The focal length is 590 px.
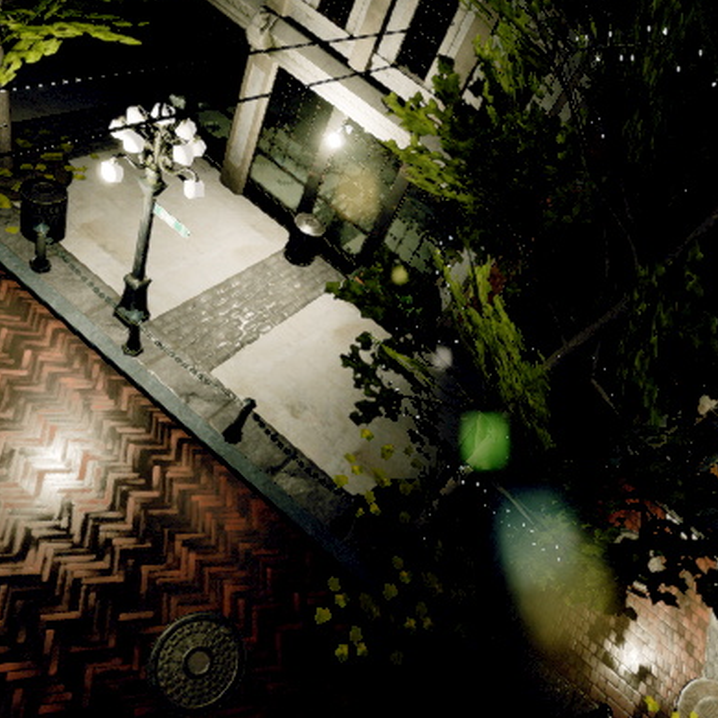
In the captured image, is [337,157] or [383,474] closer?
[383,474]

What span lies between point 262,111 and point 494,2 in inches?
318

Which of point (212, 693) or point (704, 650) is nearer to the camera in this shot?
point (212, 693)

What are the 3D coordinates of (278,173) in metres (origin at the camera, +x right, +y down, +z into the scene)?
(-1.53, -3.67, 11.53)

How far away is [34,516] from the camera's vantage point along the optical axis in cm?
748

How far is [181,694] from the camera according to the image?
687 centimetres

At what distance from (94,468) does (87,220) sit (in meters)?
4.61

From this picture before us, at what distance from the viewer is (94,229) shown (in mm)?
10320

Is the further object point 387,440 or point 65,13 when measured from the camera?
point 387,440

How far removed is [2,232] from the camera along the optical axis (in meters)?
9.63

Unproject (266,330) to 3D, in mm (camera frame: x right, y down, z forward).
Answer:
(-1535, -527, 10245)

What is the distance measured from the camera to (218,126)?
40.0 ft

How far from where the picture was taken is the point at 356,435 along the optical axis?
9543 mm

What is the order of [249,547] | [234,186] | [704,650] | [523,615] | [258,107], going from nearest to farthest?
[249,547]
[523,615]
[704,650]
[258,107]
[234,186]

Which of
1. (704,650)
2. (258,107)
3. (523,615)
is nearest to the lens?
(523,615)

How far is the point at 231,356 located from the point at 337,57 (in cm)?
512

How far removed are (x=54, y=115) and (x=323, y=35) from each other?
5.80 metres

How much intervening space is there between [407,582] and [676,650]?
4.61 meters

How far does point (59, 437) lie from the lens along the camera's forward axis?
814 cm

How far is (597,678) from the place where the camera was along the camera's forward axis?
8428 millimetres

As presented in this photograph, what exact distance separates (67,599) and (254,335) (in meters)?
4.50

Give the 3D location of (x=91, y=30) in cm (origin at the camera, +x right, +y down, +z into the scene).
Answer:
(-304, -378, 679)

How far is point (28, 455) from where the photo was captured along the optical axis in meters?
7.88
